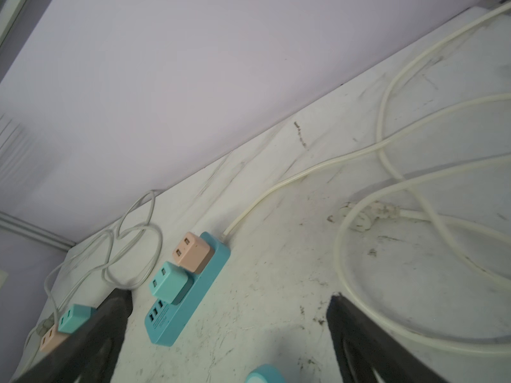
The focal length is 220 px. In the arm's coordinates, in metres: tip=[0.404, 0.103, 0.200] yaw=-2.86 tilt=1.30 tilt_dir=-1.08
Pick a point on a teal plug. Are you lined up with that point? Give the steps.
Teal plug: at (80, 313)
Going straight down, the gripper lands at: (339, 356)
Offset right in the image ≈ -0.401 m
Offset up in the image ≈ 0.085 m
Image right, in the arm's axes = (cos(yaw), sin(yaw)) = (cos(-2.86), sin(-2.86)) = (-0.961, -0.278)
Image up, in the arm's axes = (-sin(yaw), cos(yaw)) = (0.278, -0.961)
Move = offset right × image right + offset up × image up = -0.401 × (-0.961, -0.278) + 0.085 × (0.278, -0.961) = (0.409, 0.030) m
Target = tip + move = (0.404, 0.103) + (0.409, 0.030) = (0.813, 0.133) m
Length of the move = √(0.409² + 0.030²) = 0.410 m
Lined up (within 0.02 m)? 0.410 ≥ 0.02, so no
